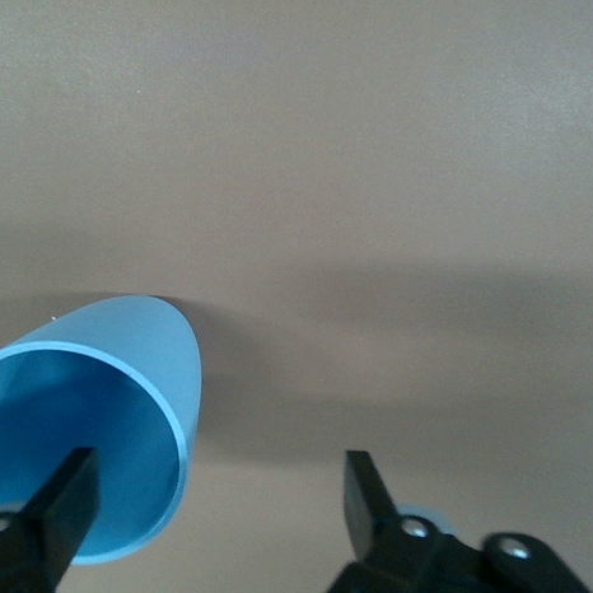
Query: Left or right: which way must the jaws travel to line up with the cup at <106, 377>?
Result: Left
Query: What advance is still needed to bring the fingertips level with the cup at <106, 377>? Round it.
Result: 9 cm
